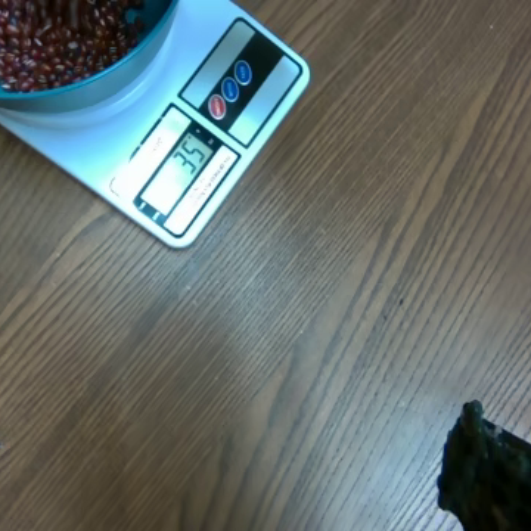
The in-plane displacement between the gripper axis and the white scale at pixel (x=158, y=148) amounts to 41 mm to the left and 7 mm up.
Counting only the direction the gripper points, the white scale is ahead of the jaw tips by 231 mm.
